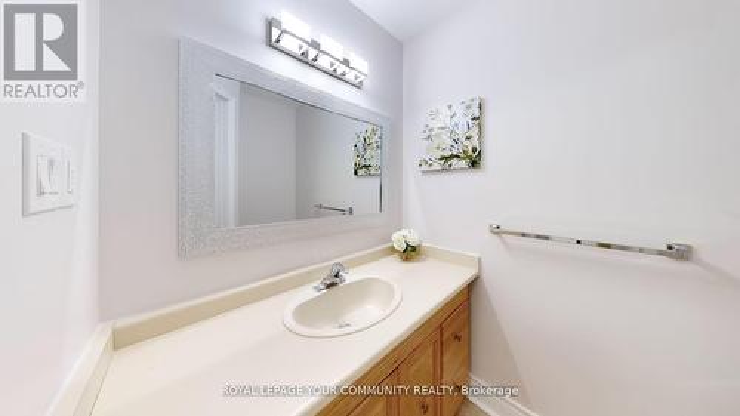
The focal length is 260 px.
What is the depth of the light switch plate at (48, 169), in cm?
41.2
